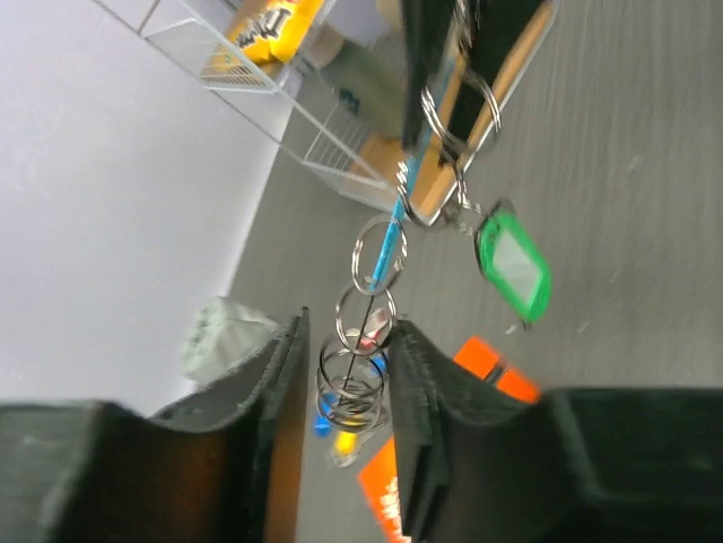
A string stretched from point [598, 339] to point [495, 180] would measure 208 mm.
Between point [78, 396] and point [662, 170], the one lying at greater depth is point [78, 396].
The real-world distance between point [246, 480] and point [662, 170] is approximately 428 mm.
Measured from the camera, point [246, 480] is 66 mm away.
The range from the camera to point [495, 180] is 485 mm.
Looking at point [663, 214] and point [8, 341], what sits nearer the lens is point [663, 214].
